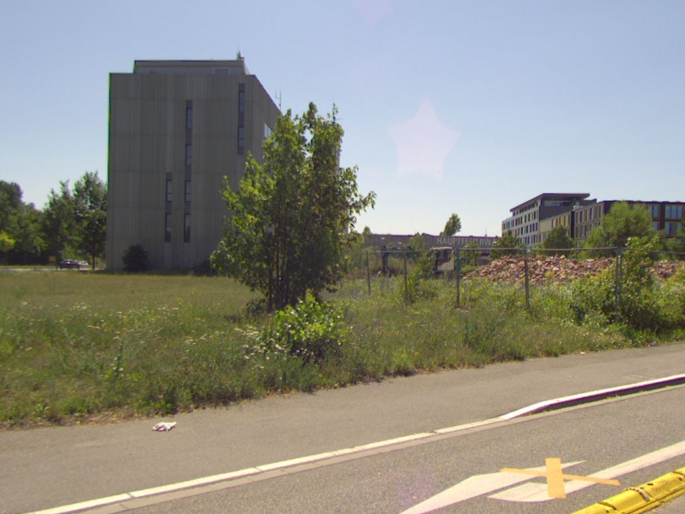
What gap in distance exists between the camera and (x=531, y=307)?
16.6 meters

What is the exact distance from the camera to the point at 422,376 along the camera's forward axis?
9060 mm

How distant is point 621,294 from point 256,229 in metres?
8.68

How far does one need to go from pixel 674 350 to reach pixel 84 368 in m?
10.3

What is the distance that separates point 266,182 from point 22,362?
8.75 metres

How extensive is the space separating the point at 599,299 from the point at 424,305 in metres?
6.44

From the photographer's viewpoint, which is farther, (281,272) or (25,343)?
(281,272)

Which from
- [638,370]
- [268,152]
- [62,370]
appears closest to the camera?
[62,370]

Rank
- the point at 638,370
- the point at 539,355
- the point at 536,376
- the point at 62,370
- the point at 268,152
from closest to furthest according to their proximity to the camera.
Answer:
the point at 62,370, the point at 536,376, the point at 638,370, the point at 539,355, the point at 268,152

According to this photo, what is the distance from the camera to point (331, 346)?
9073 mm

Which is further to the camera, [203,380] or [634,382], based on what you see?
[634,382]

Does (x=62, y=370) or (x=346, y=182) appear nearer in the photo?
(x=62, y=370)

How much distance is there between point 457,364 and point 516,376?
3.54 ft

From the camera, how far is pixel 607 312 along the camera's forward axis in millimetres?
14338

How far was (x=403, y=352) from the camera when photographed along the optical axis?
383 inches

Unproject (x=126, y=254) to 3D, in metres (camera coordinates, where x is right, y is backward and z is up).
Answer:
(-24.36, -76.98, 0.21)

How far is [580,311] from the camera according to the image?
14809 mm

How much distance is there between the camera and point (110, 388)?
282 inches

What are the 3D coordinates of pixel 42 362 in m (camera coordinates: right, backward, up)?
(-3.63, -8.25, -1.23)

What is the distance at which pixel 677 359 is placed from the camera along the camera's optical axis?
442 inches

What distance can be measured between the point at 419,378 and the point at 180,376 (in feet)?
10.6

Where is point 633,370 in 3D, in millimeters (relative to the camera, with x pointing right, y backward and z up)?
(4355, -9774, -1628)

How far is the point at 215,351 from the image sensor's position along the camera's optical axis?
8611mm
